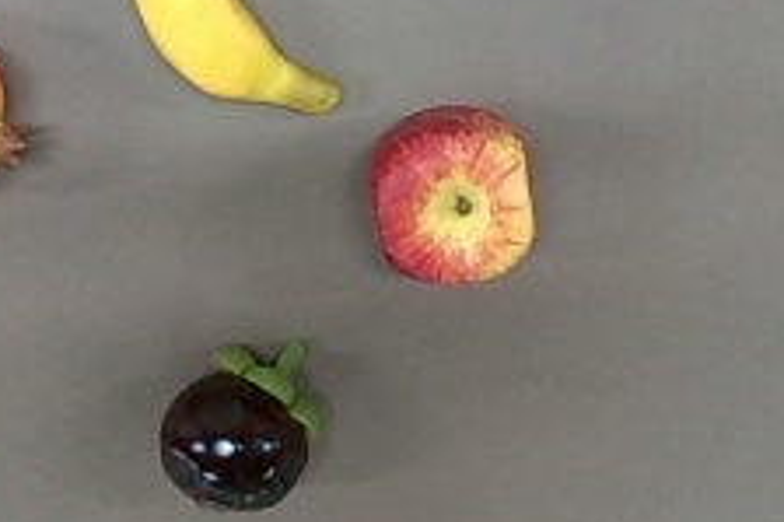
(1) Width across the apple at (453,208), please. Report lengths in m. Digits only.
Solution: 0.058
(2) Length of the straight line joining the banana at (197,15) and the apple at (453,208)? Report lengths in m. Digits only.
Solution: 0.123
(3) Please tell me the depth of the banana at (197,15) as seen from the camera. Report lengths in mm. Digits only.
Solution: 531
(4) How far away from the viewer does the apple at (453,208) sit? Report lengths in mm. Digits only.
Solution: 513
